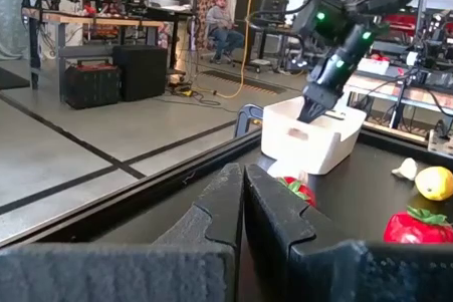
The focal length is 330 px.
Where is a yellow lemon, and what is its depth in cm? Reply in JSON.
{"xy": [435, 178], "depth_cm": 49.3}
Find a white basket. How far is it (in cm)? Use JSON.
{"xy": [314, 144], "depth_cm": 52.6}
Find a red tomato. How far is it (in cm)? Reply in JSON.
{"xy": [417, 226], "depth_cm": 32.6}
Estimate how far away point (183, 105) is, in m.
3.75
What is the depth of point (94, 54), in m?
3.53
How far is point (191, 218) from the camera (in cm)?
6.9
